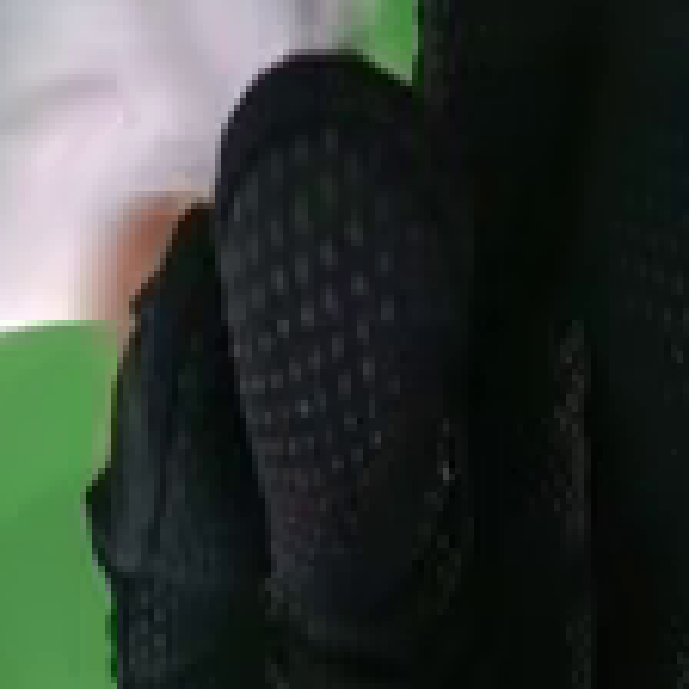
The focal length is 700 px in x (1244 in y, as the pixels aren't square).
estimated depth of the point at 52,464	137.3 cm
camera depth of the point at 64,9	65.7 cm
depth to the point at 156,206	74.6 cm
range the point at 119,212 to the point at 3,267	11.0 cm
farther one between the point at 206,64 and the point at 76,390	the point at 76,390
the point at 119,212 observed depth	73.2 cm
